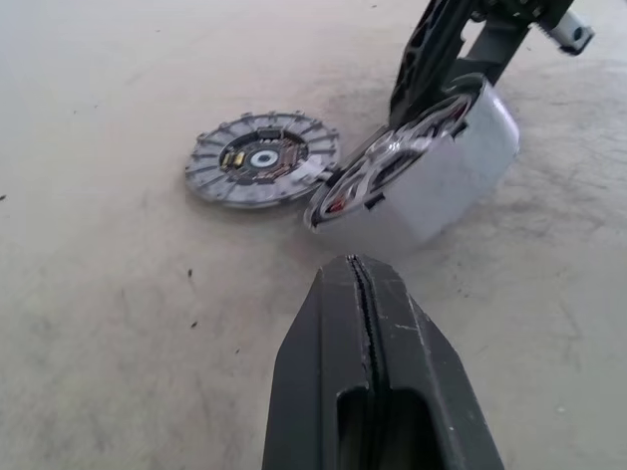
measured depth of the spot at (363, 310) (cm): 7.1
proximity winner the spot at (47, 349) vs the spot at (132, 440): spot at (132, 440)
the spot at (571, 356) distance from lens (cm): 15.7
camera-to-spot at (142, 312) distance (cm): 17.6
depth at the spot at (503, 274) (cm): 18.4
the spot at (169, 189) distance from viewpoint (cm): 23.6
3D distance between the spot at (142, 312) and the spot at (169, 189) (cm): 8.7
